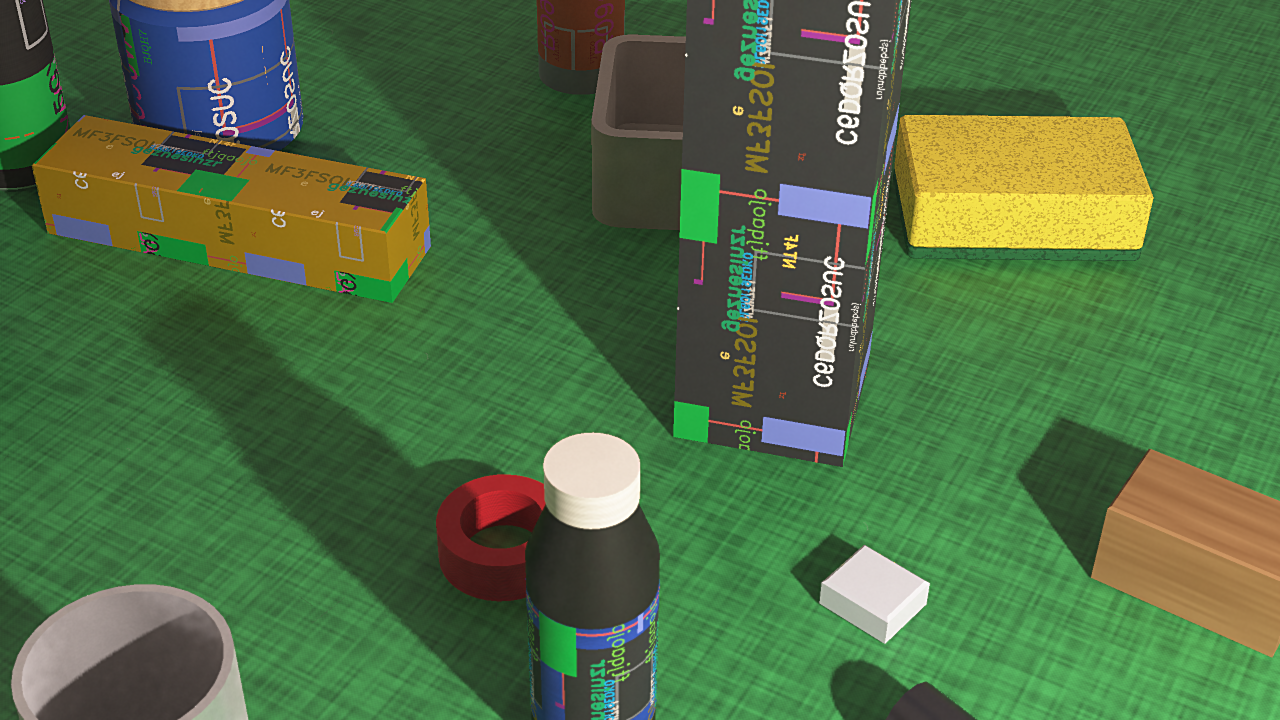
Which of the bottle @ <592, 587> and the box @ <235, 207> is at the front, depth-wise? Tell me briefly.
The bottle, by the look of it.
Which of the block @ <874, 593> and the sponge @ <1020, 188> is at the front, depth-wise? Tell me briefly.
The block, by the look of it.
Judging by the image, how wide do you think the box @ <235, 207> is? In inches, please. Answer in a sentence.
My estimate is 2.3in.
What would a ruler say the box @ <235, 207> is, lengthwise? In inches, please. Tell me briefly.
Somewhere around 7.4in.
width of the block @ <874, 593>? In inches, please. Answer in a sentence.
My estimate is 1.3in.
